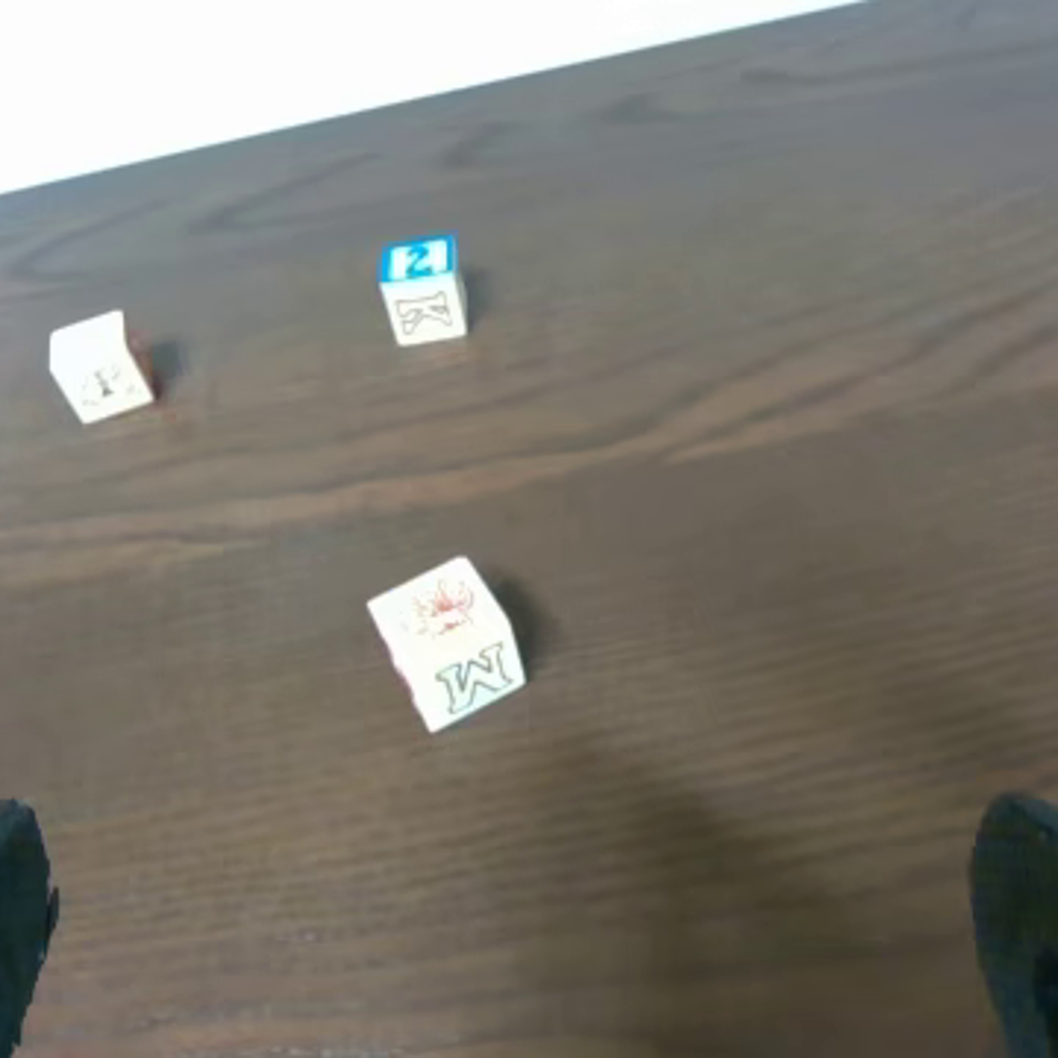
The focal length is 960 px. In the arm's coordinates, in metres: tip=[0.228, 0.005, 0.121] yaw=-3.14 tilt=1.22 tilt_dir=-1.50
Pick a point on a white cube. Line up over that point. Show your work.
White cube: pixel (98, 368)
Spot straight below the gripper: below the image
Gap right in the image ~ -0.182 m
Gap up in the image ~ 0.266 m
Image right, in the arm's axes = (cos(yaw), sin(yaw)) = (cos(-3.14), sin(-3.14)) = (-1.000, -0.002)
Image up, in the arm's axes = (-sin(yaw), cos(yaw)) = (0.002, -1.000)
Move = gap right * image right + gap up * image up = -0.182 * (-1.000, -0.002) + 0.266 * (0.002, -1.000) = (0.183, -0.266) m
Target = tip + move = (0.228, 0.005) + (0.183, -0.266) = (0.411, -0.261) m
Length of the move = sqrt(0.183**2 + (-0.266)**2) = 0.323 m
Lined up to begin with (within 0.02 m)? 0.323 >= 0.02, so no
